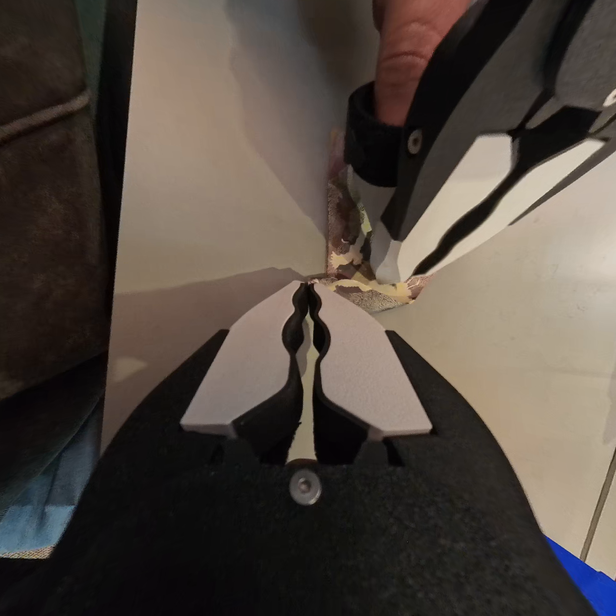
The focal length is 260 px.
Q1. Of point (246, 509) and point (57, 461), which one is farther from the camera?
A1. Point (57, 461).

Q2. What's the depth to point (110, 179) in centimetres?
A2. 13.9 centimeters.

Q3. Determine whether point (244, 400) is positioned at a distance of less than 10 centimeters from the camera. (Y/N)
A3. Y.

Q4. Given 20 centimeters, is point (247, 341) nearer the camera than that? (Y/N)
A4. Y.

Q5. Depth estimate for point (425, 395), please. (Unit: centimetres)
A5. 7.1 centimeters.

